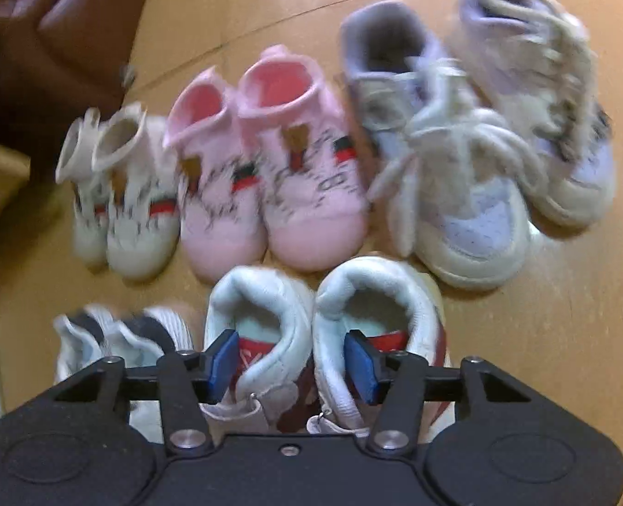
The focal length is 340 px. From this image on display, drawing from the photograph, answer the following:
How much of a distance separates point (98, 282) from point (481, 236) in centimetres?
31.3

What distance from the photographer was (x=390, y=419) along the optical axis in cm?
6.4

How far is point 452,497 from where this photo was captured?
4.1cm

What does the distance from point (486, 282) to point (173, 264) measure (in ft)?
0.72

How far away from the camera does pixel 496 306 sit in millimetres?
187

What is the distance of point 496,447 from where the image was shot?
0.167 feet

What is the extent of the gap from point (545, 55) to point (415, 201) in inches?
4.44

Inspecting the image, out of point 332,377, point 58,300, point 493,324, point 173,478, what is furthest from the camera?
point 58,300

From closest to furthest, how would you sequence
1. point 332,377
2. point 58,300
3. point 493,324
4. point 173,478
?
1. point 173,478
2. point 332,377
3. point 493,324
4. point 58,300

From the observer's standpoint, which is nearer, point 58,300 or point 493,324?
point 493,324

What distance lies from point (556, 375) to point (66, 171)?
1.232 ft

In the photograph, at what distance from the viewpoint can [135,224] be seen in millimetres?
224

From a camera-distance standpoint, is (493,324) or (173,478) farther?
(493,324)

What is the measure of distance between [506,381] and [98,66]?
39.6 cm

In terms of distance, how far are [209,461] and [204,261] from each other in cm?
17.8

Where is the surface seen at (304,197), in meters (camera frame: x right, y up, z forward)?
(-0.004, 0.032, 0.193)

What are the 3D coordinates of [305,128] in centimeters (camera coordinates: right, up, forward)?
(-0.3, 7.1, 18.7)

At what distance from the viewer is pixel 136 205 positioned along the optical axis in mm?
222

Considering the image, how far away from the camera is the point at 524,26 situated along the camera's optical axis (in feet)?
0.41

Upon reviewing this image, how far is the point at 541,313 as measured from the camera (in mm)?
177

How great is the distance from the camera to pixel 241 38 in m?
0.28

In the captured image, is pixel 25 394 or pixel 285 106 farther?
pixel 25 394

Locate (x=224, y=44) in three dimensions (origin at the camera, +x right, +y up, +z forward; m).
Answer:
(-0.083, 0.207, 0.286)
